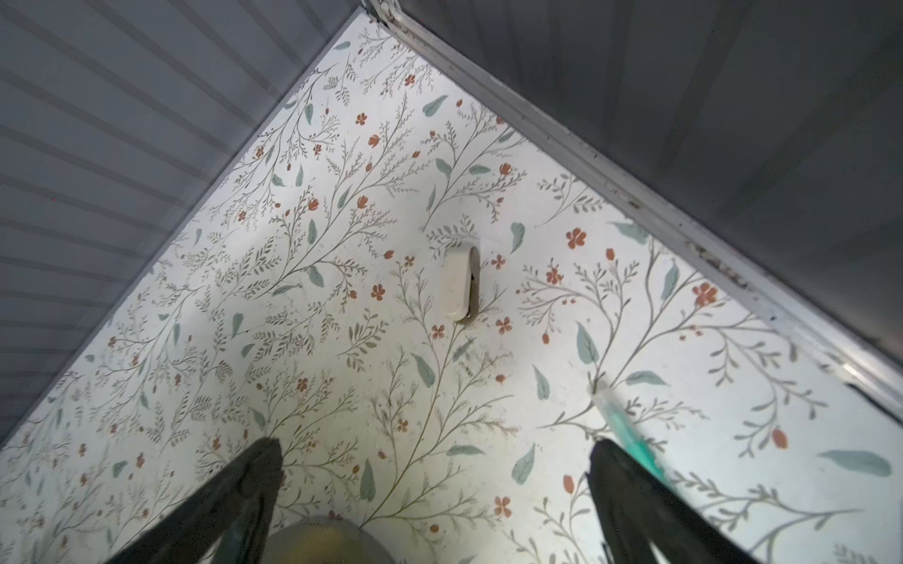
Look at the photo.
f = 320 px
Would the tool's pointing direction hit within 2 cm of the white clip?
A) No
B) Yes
A
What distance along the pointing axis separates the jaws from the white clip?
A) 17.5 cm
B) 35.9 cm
A
